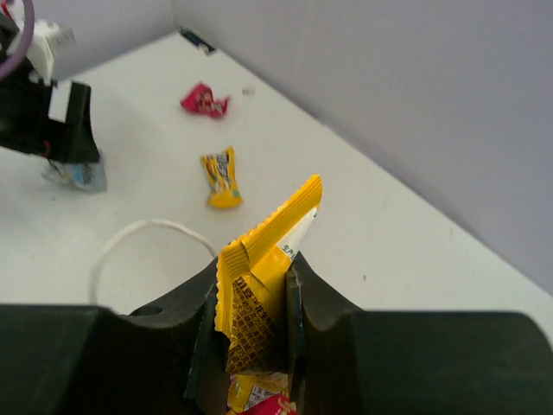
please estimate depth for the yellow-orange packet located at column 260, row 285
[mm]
approximately 111 mm

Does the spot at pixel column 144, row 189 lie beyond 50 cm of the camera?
yes

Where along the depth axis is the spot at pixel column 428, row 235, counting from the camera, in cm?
approximately 61.5 cm

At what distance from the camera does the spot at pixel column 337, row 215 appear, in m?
approximately 0.612 m

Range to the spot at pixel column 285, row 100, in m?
approximately 0.753 m

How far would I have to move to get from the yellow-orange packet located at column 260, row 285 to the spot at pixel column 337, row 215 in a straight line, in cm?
approximately 51.5 cm

